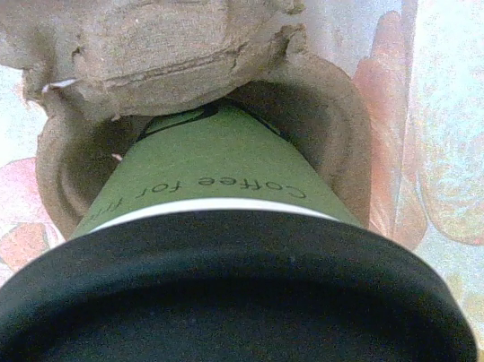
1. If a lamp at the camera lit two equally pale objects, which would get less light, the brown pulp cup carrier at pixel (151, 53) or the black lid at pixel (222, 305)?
the brown pulp cup carrier
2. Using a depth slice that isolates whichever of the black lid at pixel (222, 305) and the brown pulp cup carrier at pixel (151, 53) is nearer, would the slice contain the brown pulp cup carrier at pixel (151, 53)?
no
